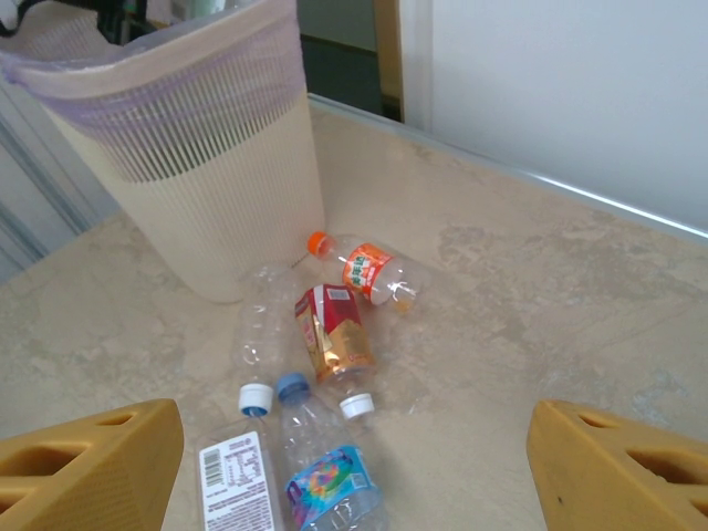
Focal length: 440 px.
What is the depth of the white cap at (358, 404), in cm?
38.5
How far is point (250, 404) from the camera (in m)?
0.40
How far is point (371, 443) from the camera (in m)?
0.40
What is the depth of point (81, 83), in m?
0.30
